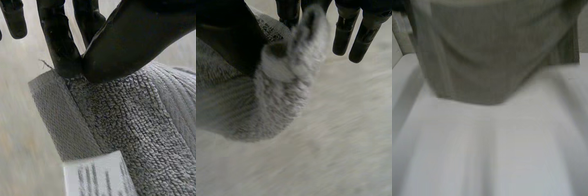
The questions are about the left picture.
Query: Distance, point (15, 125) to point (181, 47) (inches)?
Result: It comes to 24.6 inches.
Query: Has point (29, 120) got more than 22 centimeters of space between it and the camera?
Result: yes
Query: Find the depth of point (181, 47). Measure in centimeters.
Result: I'd estimate 76.0 centimeters.
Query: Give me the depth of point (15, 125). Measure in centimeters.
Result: 49.7 centimeters from the camera.
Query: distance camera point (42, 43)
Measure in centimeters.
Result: Somewhere near 59.1 centimeters.
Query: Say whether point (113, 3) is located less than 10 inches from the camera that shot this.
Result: no
